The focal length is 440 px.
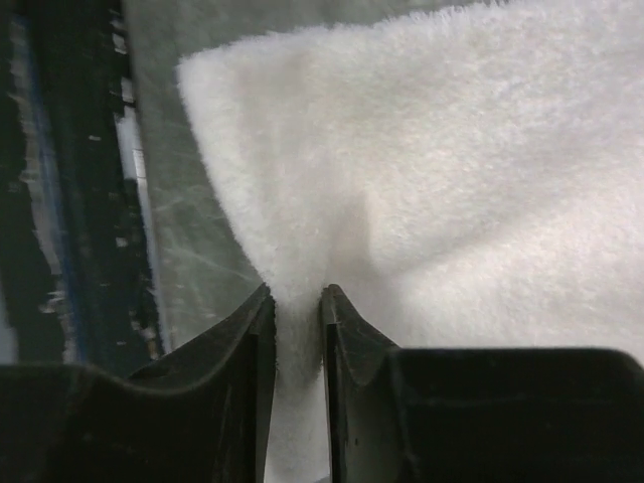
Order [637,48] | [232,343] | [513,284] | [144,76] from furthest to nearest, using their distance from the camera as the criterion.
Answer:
[144,76], [513,284], [637,48], [232,343]

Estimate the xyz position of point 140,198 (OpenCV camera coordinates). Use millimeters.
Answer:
(-89, -21, 211)

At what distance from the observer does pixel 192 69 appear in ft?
0.43

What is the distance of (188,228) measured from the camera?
0.670ft

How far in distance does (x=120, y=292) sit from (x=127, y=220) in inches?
1.48

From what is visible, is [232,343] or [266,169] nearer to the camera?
[232,343]

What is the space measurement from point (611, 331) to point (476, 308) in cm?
4.0

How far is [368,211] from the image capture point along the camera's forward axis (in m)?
0.15

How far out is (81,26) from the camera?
0.21 m

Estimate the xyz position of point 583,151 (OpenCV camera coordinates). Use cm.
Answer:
(7.6, -2.6, 12.6)

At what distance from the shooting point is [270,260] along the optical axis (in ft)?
0.44

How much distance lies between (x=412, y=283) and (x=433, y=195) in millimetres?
32

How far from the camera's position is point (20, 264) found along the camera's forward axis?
239 millimetres

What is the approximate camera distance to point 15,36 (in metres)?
0.22

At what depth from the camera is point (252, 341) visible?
0.301 feet

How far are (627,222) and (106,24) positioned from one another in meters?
0.23

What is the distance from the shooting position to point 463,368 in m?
0.03

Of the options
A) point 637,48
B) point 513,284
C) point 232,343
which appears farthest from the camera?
point 513,284

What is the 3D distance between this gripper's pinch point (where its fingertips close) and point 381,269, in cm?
2.9

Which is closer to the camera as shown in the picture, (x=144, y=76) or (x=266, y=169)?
(x=266, y=169)

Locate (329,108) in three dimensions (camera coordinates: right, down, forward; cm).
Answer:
(0.2, -4.3, 14.0)

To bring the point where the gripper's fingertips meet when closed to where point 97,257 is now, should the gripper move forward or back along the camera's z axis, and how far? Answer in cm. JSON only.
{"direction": "forward", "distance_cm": 7.5}

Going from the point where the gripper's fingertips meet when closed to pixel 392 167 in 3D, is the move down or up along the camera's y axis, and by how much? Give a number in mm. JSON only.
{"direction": "up", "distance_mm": 42}

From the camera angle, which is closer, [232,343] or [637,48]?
[232,343]

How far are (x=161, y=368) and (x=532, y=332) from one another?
118mm

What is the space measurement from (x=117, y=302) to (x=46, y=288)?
4.6 cm

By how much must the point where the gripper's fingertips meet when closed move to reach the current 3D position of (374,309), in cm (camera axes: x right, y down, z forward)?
(2.6, 0.6, 0.7)
